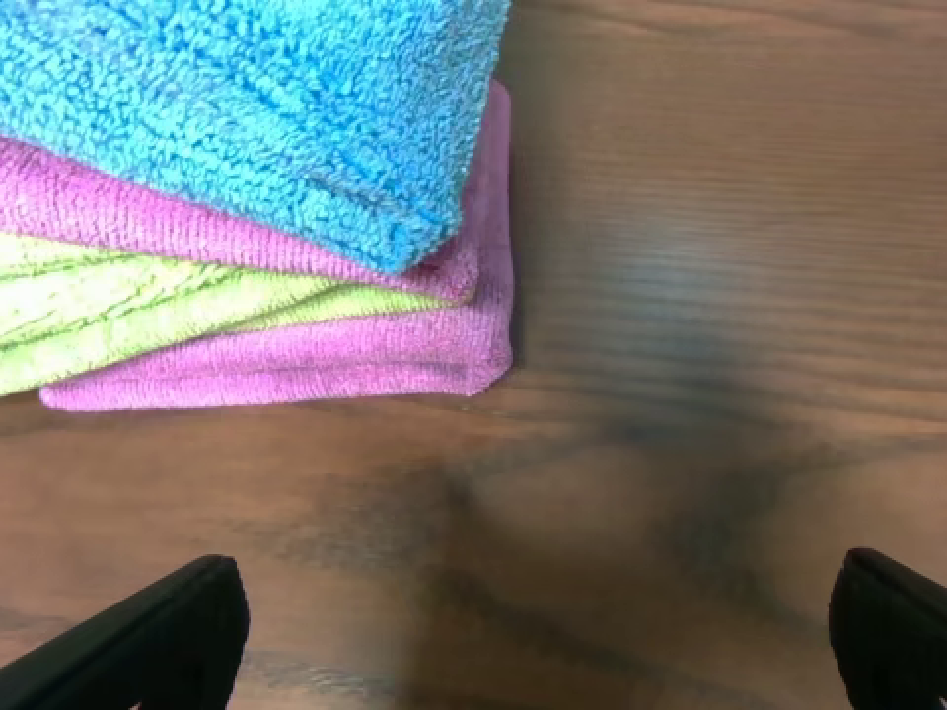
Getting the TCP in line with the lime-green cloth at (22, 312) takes 5.0 inches to the left and 0.4 inches up.
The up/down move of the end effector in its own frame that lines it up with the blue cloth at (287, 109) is 2.5 inches up.
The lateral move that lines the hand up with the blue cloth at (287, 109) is 1.5 inches to the left.
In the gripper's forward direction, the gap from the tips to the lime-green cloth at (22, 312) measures 3.1 inches.
